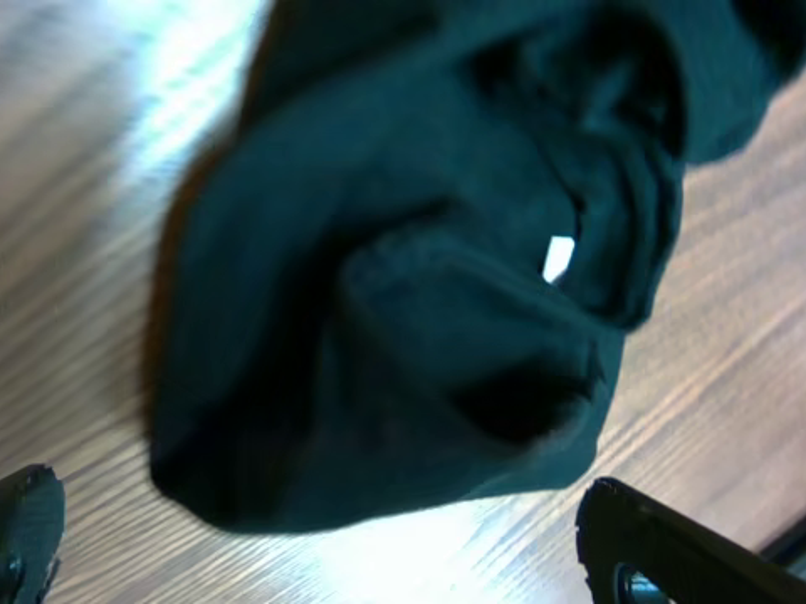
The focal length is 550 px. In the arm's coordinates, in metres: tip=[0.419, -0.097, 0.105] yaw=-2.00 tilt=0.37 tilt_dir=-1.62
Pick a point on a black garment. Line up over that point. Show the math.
Black garment: pixel (368, 195)
Where the gripper would land: (216, 302)
Offset right in the picture ≈ 0.059 m
Offset up in the picture ≈ 0.036 m
Picture right, in the arm's axes = (cos(yaw), sin(yaw)) = (cos(-2.00), sin(-2.00)) = (-0.416, -0.909)
Picture up, in the arm's axes = (-sin(yaw), cos(yaw)) = (0.909, -0.416)
Move = offset right × picture right + offset up × picture up = 0.059 × (-0.416, -0.909) + 0.036 × (0.909, -0.416) = (0.008, -0.069) m
Target = tip + move = (0.419, -0.097) + (0.008, -0.069) = (0.427, -0.166) m
Length of the move = √(0.008² + (-0.069)²) = 0.069 m
Lined up before the move (within 0.02 m)? 0.069 ≥ 0.02, so no
